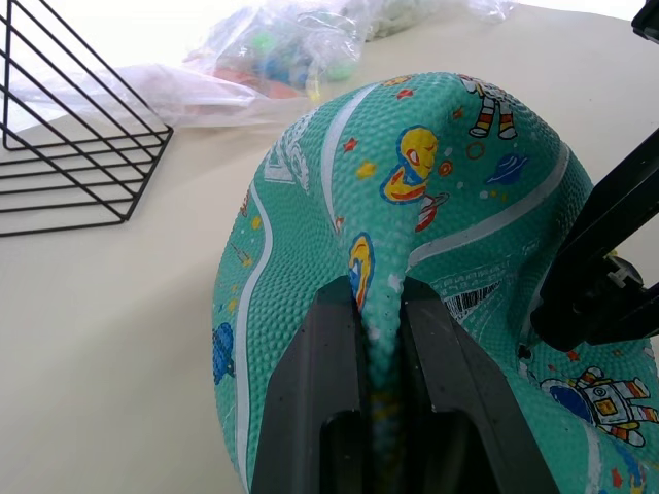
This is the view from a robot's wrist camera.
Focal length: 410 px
Give me the range from the camera to the surface at (519, 104). In millimetres, please.
Along the camera's viewing axis, the surface at (519, 104) is 116 mm out.
Tell me the distance between the camera and the surface at (390, 400). In millimetres, please.
Looking through the camera, the surface at (390, 400) is about 68 mm away.
What's the distance from my viewpoint to the surface at (611, 289)? In millimetres, please.
The camera is separated from the surface at (611, 289) by 119 mm.
How far does the surface at (231, 35) lie from the point of view of this shot? In millimetres, please.
From the viewpoint of this photo, the surface at (231, 35) is 514 mm away.
How much distance separates the camera from the surface at (523, 336)? In millimetres, please.
Measured from the camera, the surface at (523, 336) is 137 mm away.
